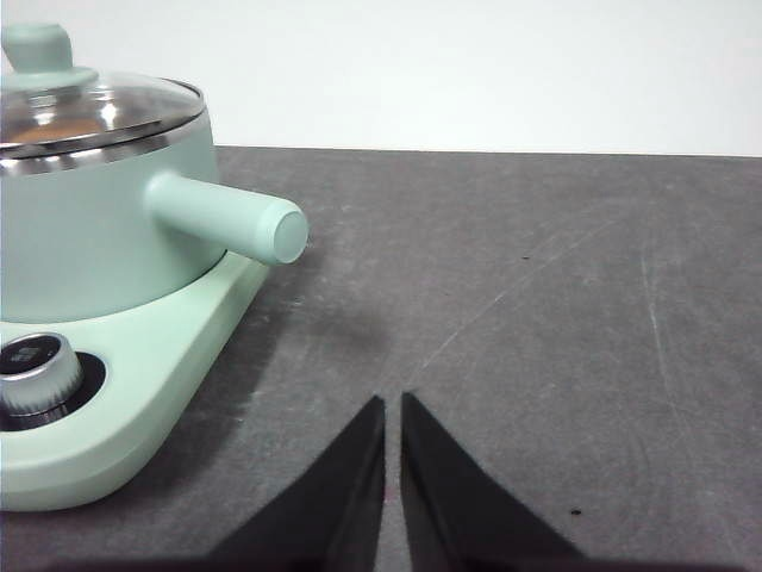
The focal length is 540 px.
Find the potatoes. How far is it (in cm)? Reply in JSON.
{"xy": [67, 128], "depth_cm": 25.1}
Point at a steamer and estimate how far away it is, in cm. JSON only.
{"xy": [95, 238], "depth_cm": 26.8}
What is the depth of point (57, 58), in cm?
28.1
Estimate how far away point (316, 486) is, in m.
0.082
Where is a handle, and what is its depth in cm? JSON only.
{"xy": [228, 221], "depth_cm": 25.0}
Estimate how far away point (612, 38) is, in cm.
62.7
